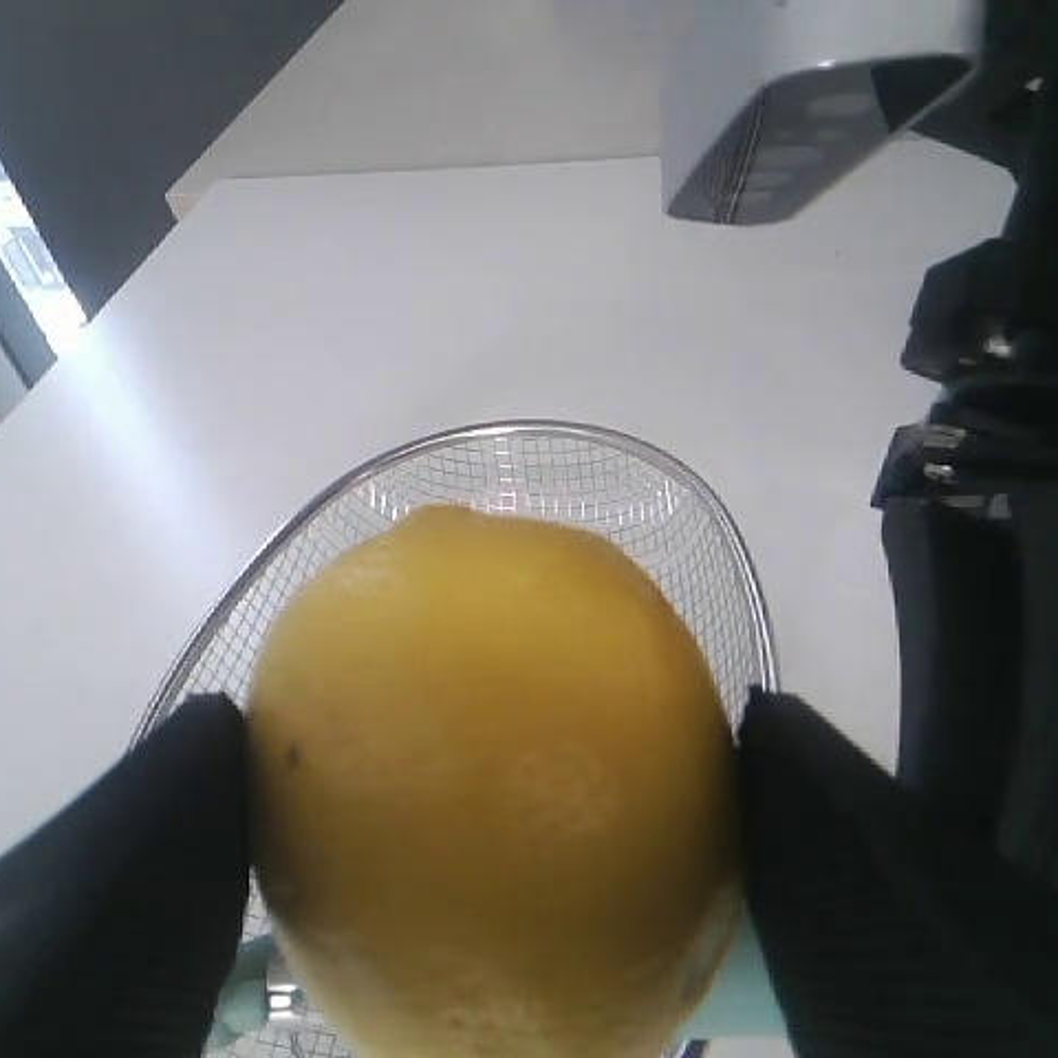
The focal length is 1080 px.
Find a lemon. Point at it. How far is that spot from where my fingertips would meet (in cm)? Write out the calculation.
Where the fingertips would meet: at (493, 769), depth ≈ 12.0 cm
Lemon: at (494, 827), depth ≈ 9.7 cm
Ahead = object depth - fingertip depth = 9.7 - 12.0 = -2.3 cm
Right of the fingertips ≈ 0.0 cm
Down from the fingertips ≈ -0.1 cm
Straight-line distance = √(ahead² + right² + down²) = √((-2.3)² + 0.0² + (-0.1)²) = 2.3 cm
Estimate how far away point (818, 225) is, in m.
0.645
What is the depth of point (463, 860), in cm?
9.7
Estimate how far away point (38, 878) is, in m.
0.080
